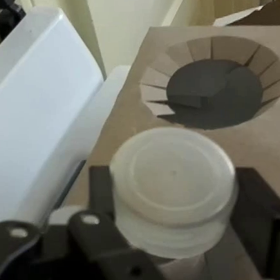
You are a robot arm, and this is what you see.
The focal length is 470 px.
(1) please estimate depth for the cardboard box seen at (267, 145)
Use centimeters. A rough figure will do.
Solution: The depth is 25 cm.
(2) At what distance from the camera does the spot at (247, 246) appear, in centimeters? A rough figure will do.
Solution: I'd say 15 cm.
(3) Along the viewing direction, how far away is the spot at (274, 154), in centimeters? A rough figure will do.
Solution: It's roughly 24 cm from the lens.
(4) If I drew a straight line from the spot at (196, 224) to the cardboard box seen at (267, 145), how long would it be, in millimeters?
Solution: Best guess: 106 mm.
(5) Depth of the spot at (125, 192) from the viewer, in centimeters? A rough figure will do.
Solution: It's about 16 cm away.
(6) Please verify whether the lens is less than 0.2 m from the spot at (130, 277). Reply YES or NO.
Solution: YES
